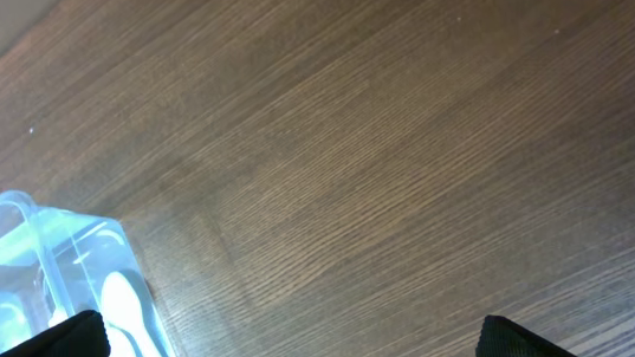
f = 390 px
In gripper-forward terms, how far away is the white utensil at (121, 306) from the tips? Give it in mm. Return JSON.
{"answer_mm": 183}
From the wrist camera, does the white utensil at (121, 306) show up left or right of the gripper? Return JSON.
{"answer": "left"}
